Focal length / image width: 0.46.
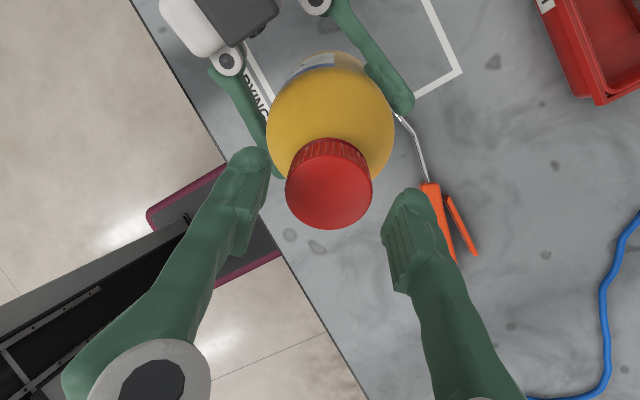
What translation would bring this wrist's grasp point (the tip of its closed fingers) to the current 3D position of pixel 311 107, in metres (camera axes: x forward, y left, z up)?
(0.027, 0.009, 0.049)

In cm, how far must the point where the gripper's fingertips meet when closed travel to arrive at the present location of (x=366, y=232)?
28.2

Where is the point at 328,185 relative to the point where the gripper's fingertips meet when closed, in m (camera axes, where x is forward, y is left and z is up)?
(-0.002, 0.000, 0.006)

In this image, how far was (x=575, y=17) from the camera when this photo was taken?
0.290 meters

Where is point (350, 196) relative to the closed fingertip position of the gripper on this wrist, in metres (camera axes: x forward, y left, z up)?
(0.001, -0.009, 0.001)

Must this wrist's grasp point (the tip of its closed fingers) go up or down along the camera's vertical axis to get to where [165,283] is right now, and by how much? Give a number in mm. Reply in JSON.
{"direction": "down", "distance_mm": 20}

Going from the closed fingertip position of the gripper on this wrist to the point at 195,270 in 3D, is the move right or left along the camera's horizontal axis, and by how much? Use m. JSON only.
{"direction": "left", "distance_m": 0.034}

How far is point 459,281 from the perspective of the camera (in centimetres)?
9.7

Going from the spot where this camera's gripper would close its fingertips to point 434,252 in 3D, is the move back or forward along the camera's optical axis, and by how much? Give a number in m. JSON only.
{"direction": "back", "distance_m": 0.031}

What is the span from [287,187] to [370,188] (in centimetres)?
3.7

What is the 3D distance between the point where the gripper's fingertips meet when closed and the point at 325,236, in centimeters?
28.4

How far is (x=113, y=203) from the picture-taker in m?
1.386

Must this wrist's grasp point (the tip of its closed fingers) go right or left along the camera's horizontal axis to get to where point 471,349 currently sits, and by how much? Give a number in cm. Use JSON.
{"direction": "right", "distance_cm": 3.4}

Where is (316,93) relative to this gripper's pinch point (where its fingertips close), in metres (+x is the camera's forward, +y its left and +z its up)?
(0.030, 0.006, 0.057)

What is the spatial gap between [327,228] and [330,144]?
40 millimetres

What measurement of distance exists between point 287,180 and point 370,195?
0.038m

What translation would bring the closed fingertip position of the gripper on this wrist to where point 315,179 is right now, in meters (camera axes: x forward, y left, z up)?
(-0.003, 0.006, 0.008)

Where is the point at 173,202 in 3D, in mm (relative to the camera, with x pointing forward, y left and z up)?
(1092, 528, -9)

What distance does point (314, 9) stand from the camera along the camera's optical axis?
17.0 cm

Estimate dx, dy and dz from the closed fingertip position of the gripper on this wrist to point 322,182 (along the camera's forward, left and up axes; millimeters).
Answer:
(-3, 3, 7)
